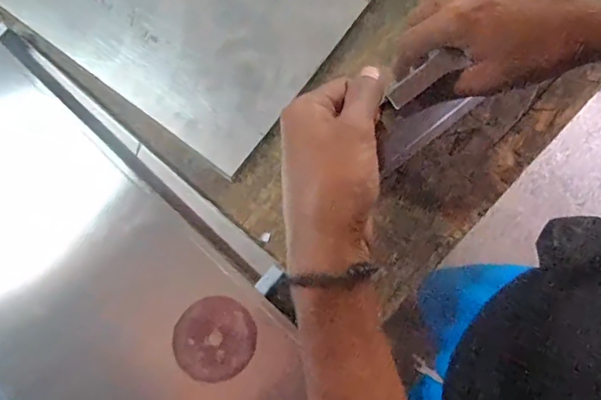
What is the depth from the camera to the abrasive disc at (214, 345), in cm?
53.6
